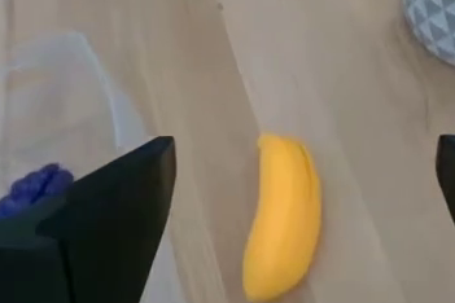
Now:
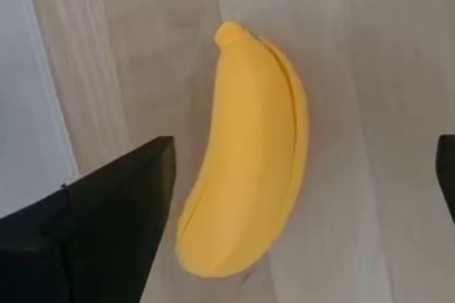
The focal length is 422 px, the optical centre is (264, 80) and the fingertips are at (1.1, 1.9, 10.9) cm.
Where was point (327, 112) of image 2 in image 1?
[334, 183]
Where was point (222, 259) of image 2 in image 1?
[267, 272]
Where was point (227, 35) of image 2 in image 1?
[265, 139]
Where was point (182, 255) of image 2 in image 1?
[243, 282]
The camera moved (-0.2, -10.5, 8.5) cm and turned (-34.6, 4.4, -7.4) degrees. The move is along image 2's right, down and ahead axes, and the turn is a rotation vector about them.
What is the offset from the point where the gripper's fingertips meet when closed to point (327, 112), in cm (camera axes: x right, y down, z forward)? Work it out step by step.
Match in image 1: (334, 183)
Lens distortion: small
Without the rotation = (334, 183) rotated by (34.6, -4.4, 7.4) degrees = (305, -74)
Disparity in y = -74 - 112 = -186 px
Pixels from centre = -74 - 80 = -154 px
Depth = (focal length · move down - pixels from centre · move ahead) / disparity = (422 · (-10.5) - (-154) · 8.5) / (-186) = (-4431 - (-1309)) / (-186) = -3122 / (-186) = 16.8 cm
Right of the camera = (x - centre x) · depth / focal length = (327 - 264) · 16.8 / 422 = 2.5 cm
Down from the camera = (y - centre y) · depth / focal length = (112 - 80) · 16.8 / 422 = 1.3 cm
From the fingertips = (right, down, depth) - fingertips = (2.5, 1.3, 16.8) - (1.1, 1.9, 10.9) = (1.4, -0.6, 5.9) cm
Between the fingers? no
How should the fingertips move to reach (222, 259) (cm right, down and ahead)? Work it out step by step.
Match in image 1: (267, 272)
Lens distortion: small
Without the rotation = (267, 272) rotated by (34.6, -4.4, 7.4) degrees = (228, 2)
Disparity in y = 2 - 259 = -257 px
Pixels from centre = 2 - 80 = -78 px
Depth = (focal length · move down - pixels from centre · move ahead) / disparity = (422 · (-10.5) - (-78) · 8.5) / (-257) = (-4431 - (-663)) / (-257) = -3768 / (-257) = 14.7 cm
Right of the camera = (x - centre x) · depth / focal length = (222 - 264) · 14.7 / 422 = -1.5 cm
Down from the camera = (y - centre y) · depth / focal length = (259 - 80) · 14.7 / 422 = 6.2 cm
From the fingertips = (right, down, depth) - fingertips = (-1.5, 6.2, 14.7) - (1.1, 1.9, 10.9) = (-2.6, 4.3, 3.8) cm
Between the fingers? no
